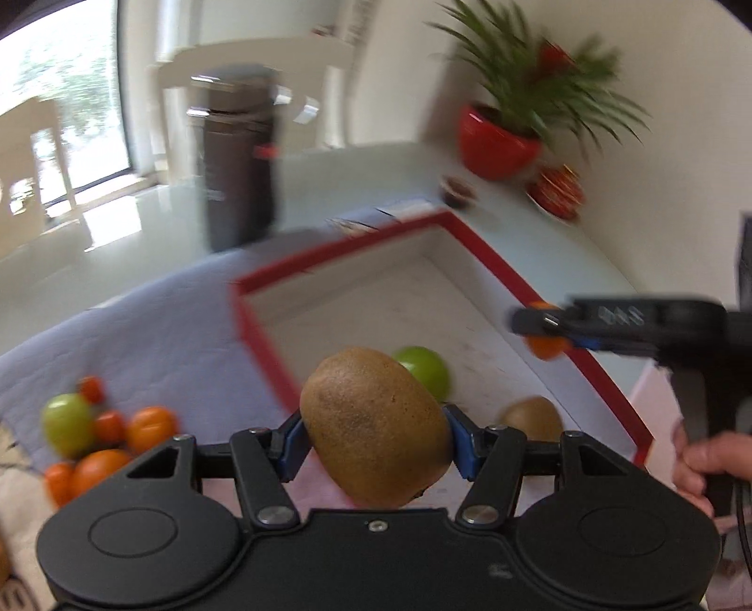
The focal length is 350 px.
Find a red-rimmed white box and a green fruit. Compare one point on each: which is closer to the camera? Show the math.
Red-rimmed white box: at (424, 281), depth: about 34.8 cm
Green fruit: at (424, 364), depth: about 24.2 cm
Depths: 24.2 < 34.8
Closer to the camera: green fruit
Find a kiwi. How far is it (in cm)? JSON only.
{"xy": [379, 434], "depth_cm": 10.4}
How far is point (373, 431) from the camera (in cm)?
10.5
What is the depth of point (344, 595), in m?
0.04
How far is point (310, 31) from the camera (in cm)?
64.1
